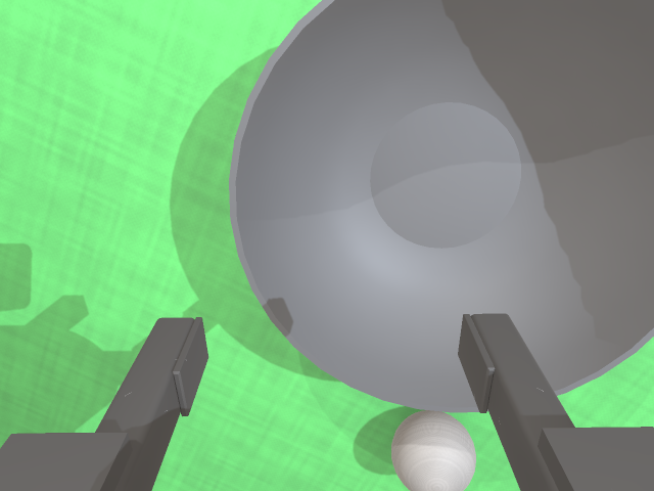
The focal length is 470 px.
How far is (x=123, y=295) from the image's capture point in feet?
1.022

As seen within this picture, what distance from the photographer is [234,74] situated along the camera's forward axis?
255 mm

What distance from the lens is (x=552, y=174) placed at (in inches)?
9.71

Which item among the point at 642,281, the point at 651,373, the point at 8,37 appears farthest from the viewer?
the point at 651,373

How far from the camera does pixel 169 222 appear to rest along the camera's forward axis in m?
0.290

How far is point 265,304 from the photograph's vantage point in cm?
21.9

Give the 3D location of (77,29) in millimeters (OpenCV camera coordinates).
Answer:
(-136, -117, 256)

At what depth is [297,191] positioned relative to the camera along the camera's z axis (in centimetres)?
24.5

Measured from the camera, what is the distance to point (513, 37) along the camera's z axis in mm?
213

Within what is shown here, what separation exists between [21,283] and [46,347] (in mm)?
50

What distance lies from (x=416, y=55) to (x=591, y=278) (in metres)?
0.140

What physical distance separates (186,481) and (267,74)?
319 mm

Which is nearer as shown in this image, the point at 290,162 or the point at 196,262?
the point at 290,162

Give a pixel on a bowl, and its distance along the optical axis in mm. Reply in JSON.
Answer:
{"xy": [452, 187], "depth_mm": 259}

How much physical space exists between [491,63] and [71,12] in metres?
0.221

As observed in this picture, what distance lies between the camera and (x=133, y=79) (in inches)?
10.30

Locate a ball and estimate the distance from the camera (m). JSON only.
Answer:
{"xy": [433, 452], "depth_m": 0.273}

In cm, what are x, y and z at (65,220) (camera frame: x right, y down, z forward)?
(-16.5, -1.6, 29.7)

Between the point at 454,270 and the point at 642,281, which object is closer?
the point at 642,281
